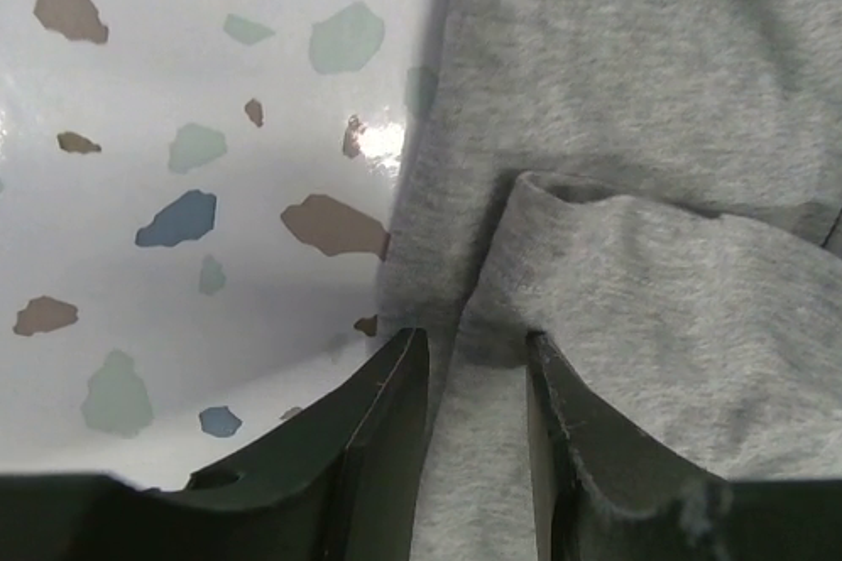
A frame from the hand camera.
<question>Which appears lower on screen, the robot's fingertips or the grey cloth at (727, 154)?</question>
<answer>The robot's fingertips.</answer>
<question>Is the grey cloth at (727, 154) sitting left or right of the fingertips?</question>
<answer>Right.</answer>
